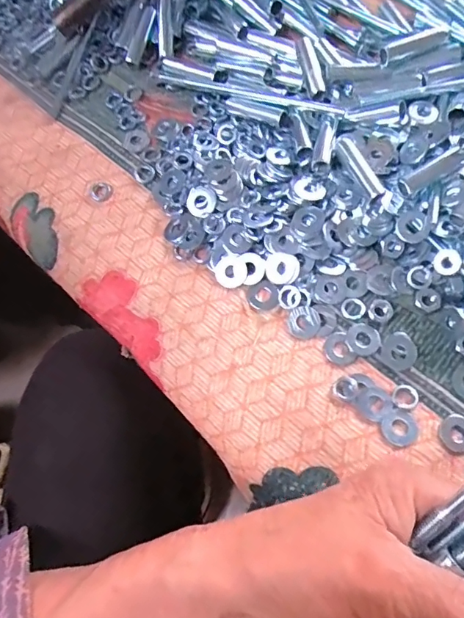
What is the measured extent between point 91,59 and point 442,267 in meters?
0.305

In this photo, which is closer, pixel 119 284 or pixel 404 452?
pixel 404 452

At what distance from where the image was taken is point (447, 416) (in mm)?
244

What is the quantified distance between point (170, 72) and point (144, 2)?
66 mm

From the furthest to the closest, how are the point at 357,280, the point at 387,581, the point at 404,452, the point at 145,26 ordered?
the point at 145,26 > the point at 357,280 > the point at 404,452 > the point at 387,581

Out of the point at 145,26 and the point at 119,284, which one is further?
the point at 145,26

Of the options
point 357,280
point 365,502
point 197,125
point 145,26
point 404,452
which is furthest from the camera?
point 145,26

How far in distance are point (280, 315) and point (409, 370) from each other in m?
0.077

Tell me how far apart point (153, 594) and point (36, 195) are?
0.260 meters

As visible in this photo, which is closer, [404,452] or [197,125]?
[404,452]

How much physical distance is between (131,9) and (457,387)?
357mm

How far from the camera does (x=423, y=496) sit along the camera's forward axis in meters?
0.181

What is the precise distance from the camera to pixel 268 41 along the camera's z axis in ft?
1.125

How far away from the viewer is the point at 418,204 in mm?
276

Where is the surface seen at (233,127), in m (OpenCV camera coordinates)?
(0.001, -0.124, 0.320)

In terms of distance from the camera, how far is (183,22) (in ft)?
1.197

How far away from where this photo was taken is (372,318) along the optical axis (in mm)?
267

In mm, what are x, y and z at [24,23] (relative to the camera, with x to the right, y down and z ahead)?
(-182, -251, 410)

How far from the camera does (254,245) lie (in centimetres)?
28.4

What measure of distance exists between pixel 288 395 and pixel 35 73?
0.327 m

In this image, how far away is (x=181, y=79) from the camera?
1.135ft

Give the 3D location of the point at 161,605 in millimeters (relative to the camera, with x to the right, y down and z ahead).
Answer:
(-28, 120, 189)

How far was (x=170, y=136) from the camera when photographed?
0.326 m
